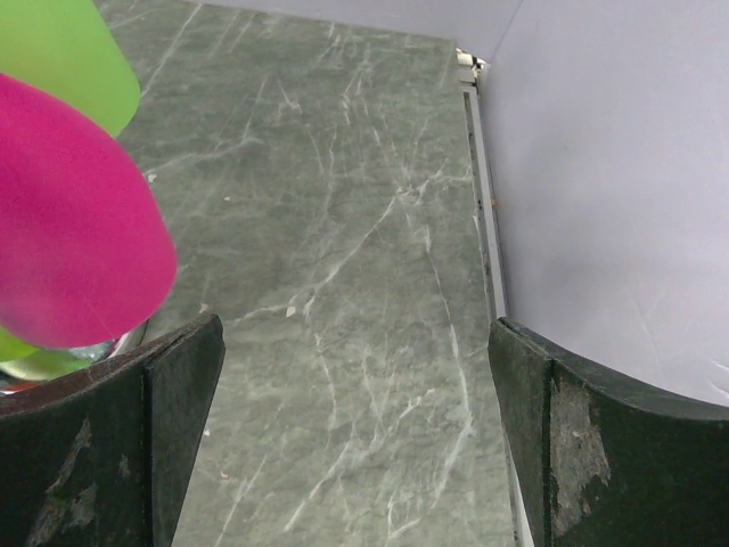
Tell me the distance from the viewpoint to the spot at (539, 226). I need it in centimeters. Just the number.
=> 46.2
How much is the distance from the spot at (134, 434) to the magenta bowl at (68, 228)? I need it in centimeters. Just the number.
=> 10.0
